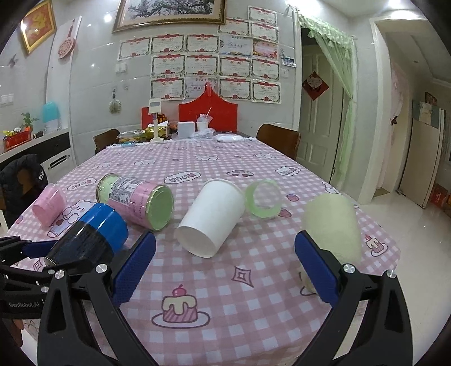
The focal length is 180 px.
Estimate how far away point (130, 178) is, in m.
0.243
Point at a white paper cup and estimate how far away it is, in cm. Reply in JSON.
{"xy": [218, 207], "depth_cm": 20.1}
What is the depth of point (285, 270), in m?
0.179
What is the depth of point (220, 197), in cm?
21.2
